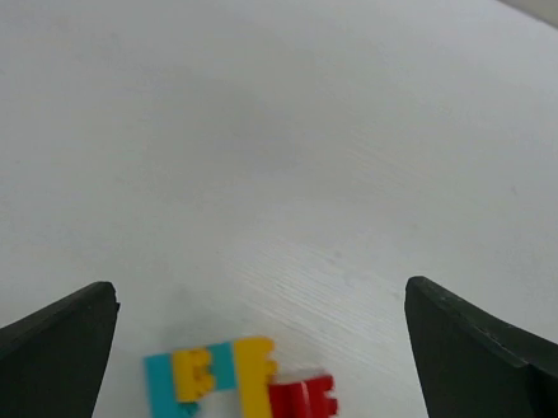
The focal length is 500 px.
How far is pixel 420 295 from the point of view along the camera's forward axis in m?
0.133

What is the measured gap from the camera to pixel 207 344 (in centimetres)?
37.3

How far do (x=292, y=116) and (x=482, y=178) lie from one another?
16.9 centimetres

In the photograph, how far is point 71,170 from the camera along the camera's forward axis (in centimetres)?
39.5

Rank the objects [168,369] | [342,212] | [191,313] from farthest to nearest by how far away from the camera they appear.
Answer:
[342,212] > [191,313] > [168,369]

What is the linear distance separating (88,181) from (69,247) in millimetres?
54

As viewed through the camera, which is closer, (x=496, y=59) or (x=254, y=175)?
(x=254, y=175)

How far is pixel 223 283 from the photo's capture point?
1.262 feet

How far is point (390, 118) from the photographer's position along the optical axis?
43.2 centimetres

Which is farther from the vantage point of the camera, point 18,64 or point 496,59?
point 496,59

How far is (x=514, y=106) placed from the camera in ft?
1.466

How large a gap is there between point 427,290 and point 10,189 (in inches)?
14.11

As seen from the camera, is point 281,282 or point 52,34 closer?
point 281,282

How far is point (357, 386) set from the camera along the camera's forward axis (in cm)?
37.6

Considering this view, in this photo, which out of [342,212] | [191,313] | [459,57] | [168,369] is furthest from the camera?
[459,57]

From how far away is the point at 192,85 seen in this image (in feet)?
1.383

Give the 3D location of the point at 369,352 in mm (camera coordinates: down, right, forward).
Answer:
(111, 69, 383)

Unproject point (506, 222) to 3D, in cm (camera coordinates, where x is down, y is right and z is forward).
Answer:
(1.2, 19.1, 42.0)

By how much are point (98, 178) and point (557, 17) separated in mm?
428

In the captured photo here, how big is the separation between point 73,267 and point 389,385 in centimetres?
25.7

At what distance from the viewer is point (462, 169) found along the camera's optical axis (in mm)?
427

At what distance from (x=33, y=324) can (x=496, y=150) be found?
41.4cm

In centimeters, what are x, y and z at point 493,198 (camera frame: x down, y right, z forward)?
(-0.8, 18.1, 42.4)
